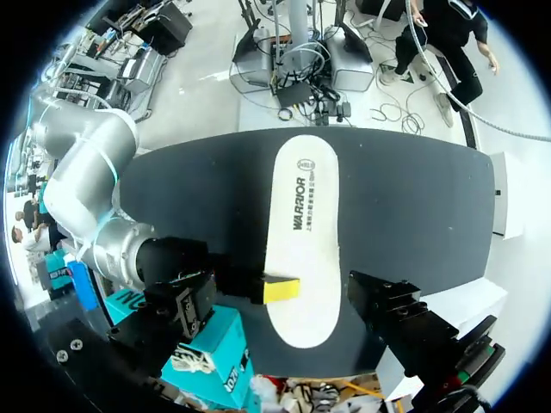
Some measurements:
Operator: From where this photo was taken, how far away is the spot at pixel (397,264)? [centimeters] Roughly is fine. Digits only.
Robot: 32
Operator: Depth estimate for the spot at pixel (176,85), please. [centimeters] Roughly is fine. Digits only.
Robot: 113
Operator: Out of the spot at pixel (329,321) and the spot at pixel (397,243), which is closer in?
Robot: spot at pixel (329,321)
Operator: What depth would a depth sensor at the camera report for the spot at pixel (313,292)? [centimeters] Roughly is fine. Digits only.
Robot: 18
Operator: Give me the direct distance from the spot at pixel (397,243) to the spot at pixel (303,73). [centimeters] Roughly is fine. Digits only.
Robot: 102
